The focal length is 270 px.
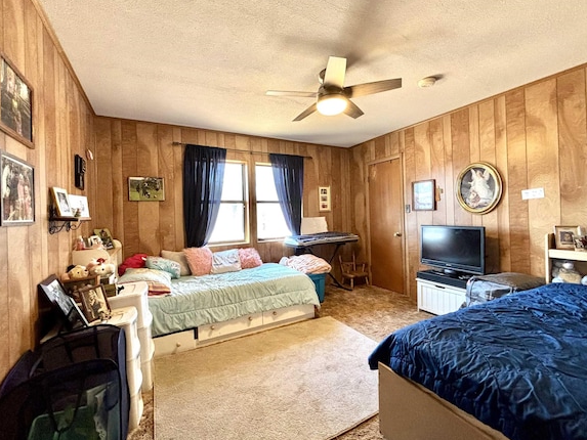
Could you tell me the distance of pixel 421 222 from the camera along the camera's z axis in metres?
3.94

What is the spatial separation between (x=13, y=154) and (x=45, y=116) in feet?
1.94

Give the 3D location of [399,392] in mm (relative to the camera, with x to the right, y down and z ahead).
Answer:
(568, 927, 1469)

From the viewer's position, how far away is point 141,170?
358 centimetres

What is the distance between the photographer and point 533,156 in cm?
276

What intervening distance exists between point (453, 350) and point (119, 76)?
3195 millimetres

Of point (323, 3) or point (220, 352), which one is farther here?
point (220, 352)

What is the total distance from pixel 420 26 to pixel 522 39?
86 cm

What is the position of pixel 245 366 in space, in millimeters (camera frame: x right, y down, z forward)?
(-423, 1291, 2400)

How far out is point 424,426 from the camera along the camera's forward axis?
1.33m

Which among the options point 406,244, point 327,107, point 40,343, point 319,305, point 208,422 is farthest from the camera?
point 406,244

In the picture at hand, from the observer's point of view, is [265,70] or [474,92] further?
[474,92]

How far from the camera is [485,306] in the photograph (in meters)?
1.86

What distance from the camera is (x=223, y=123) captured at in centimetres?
368

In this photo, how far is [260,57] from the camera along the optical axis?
2.14 m

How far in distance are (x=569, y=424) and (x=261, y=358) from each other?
2.13 meters

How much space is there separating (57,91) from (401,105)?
10.8 ft

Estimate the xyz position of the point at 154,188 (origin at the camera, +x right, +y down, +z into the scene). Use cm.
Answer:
(-188, -43, 365)

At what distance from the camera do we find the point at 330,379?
86.8 inches

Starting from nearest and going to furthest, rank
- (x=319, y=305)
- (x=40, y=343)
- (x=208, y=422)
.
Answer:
1. (x=40, y=343)
2. (x=208, y=422)
3. (x=319, y=305)

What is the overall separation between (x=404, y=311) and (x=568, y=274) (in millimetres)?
1718

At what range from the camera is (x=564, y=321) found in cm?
158

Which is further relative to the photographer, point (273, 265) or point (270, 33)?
point (273, 265)
